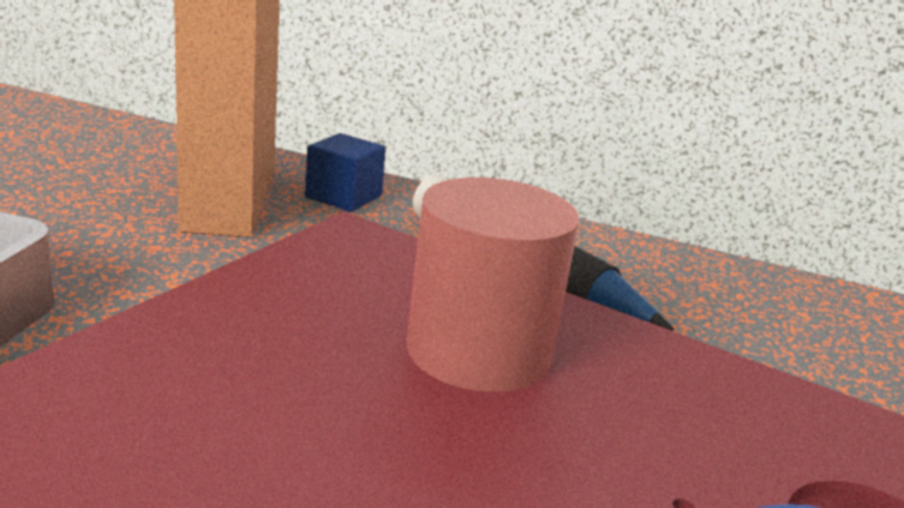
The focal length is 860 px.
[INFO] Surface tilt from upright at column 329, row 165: 0°
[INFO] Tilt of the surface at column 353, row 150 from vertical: 89°
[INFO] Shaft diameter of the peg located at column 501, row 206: 4.0 cm
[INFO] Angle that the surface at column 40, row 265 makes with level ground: 90°
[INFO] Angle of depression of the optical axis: 25°
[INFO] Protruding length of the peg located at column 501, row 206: 4.3 cm
